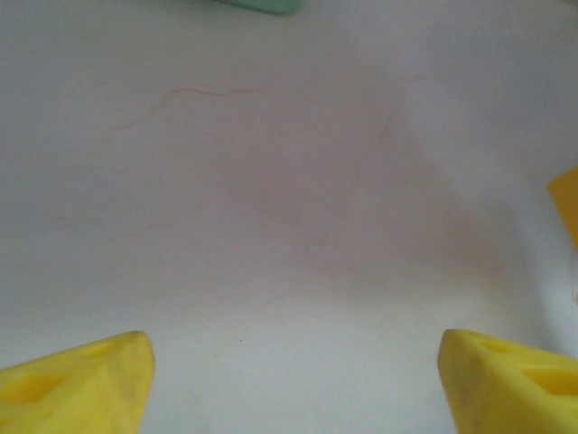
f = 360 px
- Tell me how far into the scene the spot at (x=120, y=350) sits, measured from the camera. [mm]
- 79mm
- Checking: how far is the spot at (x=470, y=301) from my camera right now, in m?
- 0.306m
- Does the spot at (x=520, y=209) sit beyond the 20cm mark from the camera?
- yes
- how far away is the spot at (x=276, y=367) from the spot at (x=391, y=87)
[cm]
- 28.2cm
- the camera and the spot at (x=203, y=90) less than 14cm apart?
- no
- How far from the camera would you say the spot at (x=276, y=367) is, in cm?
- 22.6cm
